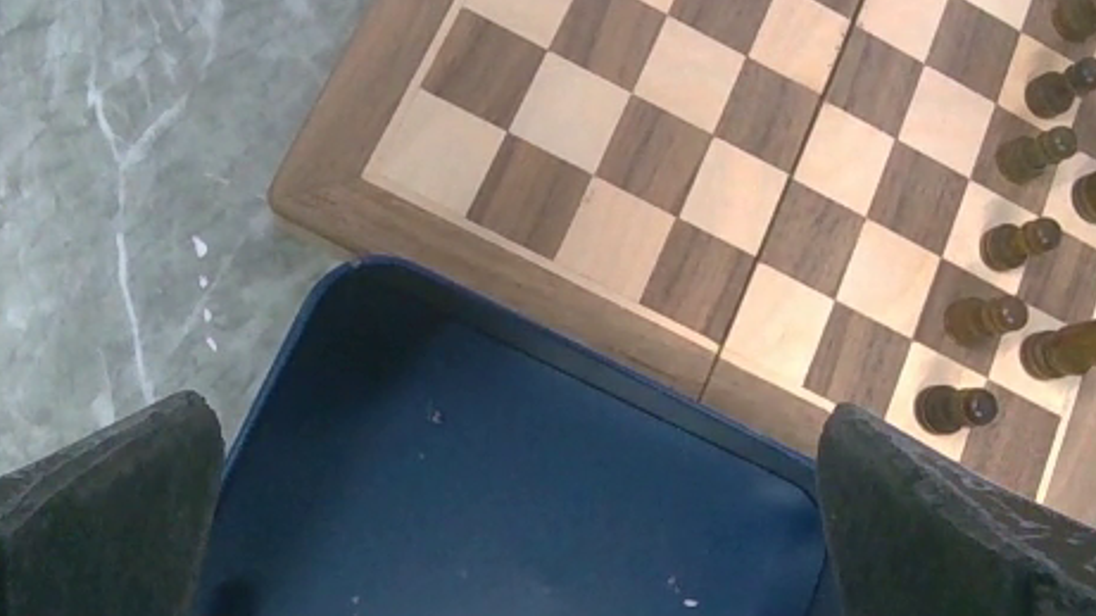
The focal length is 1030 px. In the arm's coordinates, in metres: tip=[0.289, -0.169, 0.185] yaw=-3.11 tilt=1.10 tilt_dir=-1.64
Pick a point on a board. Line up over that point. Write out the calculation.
Board: at (666, 110)
Spot straight below the gripper: (419, 466)
Gap right in the picture ≈ 0.073 m
Gap up in the picture ≈ 0.113 m
Picture right, in the arm's axes = (cos(yaw), sin(yaw)) = (cos(-3.11), sin(-3.11)) = (-1.000, -0.032)
Picture up, in the arm's axes = (-sin(yaw), cos(yaw)) = (0.032, -1.000)
Move = gap right · picture right + gap up · picture up = 0.073 · (-1.000, -0.032) + 0.113 · (0.032, -1.000) = (-0.069, -0.115) m
Goal = tip + move = (0.289, -0.169) + (-0.069, -0.115) = (0.220, -0.284) m
Distance to move = √((-0.069)² + (-0.115)²) = 0.134 m
Lined up before the move (within 0.02 m)? 0.134 ≥ 0.02, so no
